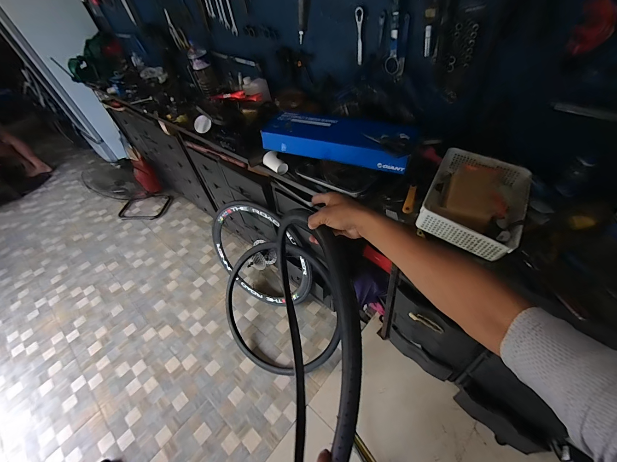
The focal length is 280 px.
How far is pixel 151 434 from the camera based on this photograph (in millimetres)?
1331

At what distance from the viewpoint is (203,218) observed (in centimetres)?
227.8

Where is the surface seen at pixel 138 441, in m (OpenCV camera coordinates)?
(-0.787, 0.977, 1.310)

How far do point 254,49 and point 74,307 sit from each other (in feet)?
6.169

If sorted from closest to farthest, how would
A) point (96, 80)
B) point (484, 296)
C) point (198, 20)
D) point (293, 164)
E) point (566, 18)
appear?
1. point (484, 296)
2. point (566, 18)
3. point (293, 164)
4. point (198, 20)
5. point (96, 80)

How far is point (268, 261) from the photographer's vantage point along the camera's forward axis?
1.523 m

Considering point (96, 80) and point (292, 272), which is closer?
point (292, 272)

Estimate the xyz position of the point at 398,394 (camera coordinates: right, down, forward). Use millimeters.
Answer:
(405, 740, 1280)

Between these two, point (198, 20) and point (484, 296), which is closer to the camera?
point (484, 296)

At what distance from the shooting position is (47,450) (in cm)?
132.9

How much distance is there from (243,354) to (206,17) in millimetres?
1715

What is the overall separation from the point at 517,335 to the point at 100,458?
175.4 cm

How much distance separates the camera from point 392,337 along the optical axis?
1405mm

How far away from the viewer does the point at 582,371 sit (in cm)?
23.6

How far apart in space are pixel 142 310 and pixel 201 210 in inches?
34.92

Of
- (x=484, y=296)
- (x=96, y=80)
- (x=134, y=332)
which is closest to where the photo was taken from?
(x=484, y=296)

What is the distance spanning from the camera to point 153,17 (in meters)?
1.645

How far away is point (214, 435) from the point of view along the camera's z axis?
4.256 feet

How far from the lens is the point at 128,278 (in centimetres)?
193.3

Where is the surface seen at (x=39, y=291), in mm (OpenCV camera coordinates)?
(-1835, 417, 1934)

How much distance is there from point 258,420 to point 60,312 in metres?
1.492

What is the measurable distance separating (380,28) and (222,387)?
5.478 ft

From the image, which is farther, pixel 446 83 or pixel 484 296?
pixel 446 83
